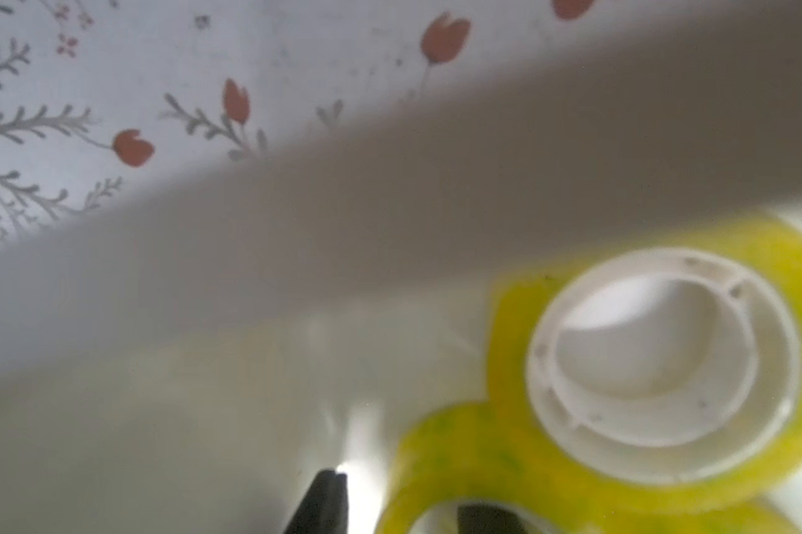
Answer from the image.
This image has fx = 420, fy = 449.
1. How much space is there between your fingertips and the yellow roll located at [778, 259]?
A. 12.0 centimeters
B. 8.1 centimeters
B
